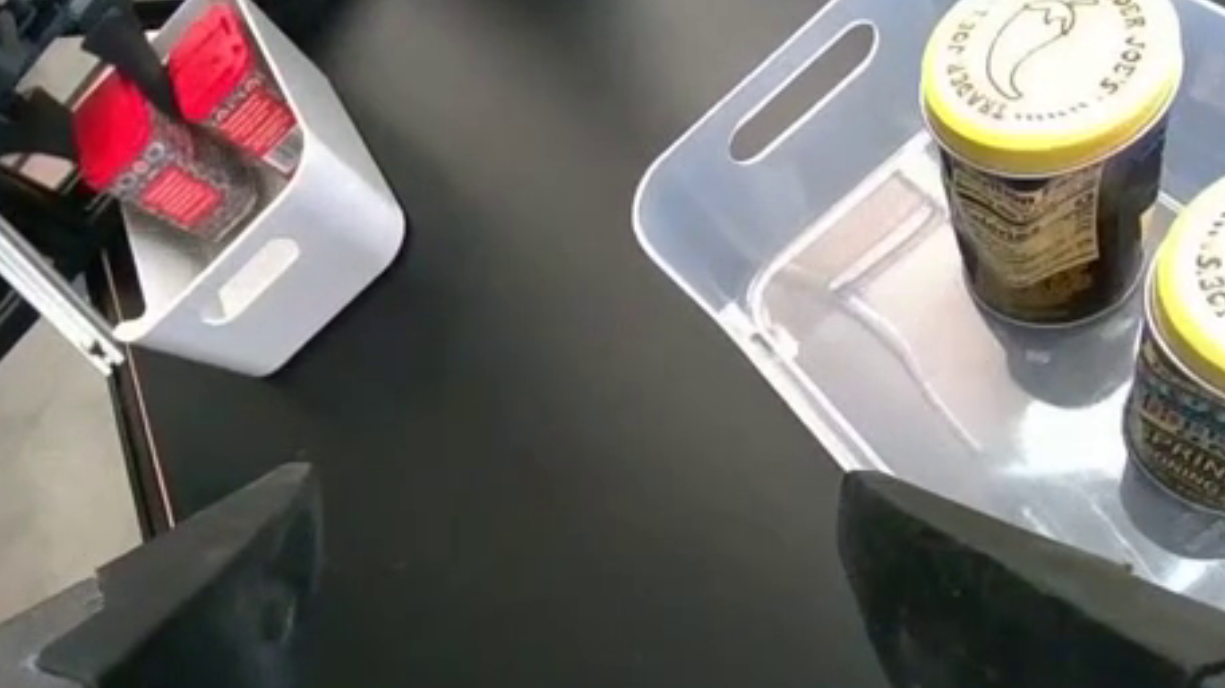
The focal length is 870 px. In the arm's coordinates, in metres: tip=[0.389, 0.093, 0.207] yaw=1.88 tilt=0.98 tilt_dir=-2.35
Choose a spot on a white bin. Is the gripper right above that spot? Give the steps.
White bin: pixel (264, 270)
Where the gripper would land: (929, 671)
Error right in the image ≈ -0.232 m
Error up in the image ≈ 0.183 m
Image right, in the arm's axes = (cos(yaw), sin(yaw)) = (cos(1.88), sin(1.88)) = (-0.304, 0.953)
Image up, in the arm's axes = (-sin(yaw), cos(yaw)) = (-0.953, -0.304)
Move = error right · image right + error up · image up = -0.232 · (-0.304, 0.953) + 0.183 · (-0.953, -0.304) = (-0.104, -0.277) m
Goal = tip + move = (0.389, 0.093) + (-0.104, -0.277) = (0.285, -0.184) m
Distance to move = √((-0.104)² + (-0.277)²) = 0.296 m
Lined up (within 0.02 m)? 0.296 ≥ 0.02, so no
